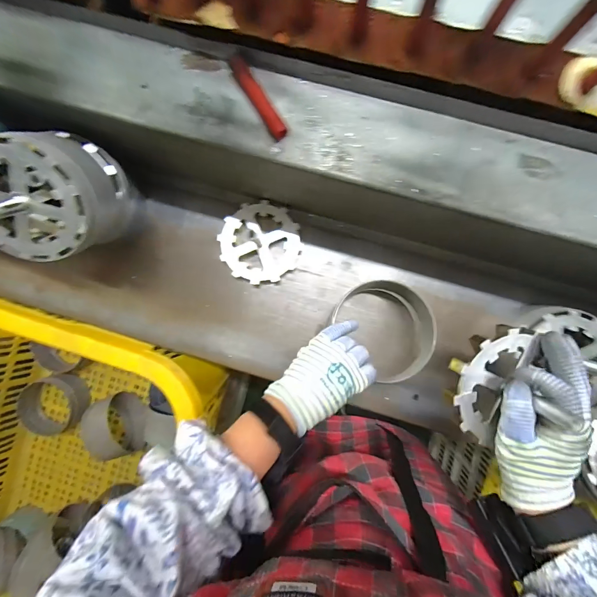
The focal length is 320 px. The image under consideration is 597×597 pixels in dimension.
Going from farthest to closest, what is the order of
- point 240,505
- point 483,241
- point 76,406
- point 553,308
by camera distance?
point 76,406 → point 483,241 → point 553,308 → point 240,505

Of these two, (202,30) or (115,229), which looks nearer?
(202,30)

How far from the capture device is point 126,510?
0.859 ft

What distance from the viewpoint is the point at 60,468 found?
84.0 cm

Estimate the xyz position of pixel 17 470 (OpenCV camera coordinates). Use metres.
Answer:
(-0.737, 0.451, 0.839)

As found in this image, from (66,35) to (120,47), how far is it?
0.212 ft

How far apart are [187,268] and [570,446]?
1.716 ft

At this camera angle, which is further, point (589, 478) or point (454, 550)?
point (589, 478)

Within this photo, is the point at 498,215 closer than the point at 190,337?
Yes

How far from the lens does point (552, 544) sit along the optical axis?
0.929ft

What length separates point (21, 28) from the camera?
13.47 inches

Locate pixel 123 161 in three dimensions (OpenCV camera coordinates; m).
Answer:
(-0.237, -0.185, 0.434)

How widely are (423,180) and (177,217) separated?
383 mm

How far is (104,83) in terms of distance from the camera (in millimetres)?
339

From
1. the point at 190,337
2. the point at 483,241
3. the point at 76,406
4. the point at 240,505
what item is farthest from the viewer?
the point at 76,406

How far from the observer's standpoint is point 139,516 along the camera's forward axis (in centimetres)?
25.8

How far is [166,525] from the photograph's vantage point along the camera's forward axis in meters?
0.255

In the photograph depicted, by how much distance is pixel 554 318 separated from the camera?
0.414 m

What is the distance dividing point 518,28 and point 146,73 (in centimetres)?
37.0

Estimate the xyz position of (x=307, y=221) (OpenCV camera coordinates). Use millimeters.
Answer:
(13, -117, 487)

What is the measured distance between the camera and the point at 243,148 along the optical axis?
32.6 centimetres

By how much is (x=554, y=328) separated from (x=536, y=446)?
19.9cm

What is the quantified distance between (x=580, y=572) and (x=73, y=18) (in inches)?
27.69
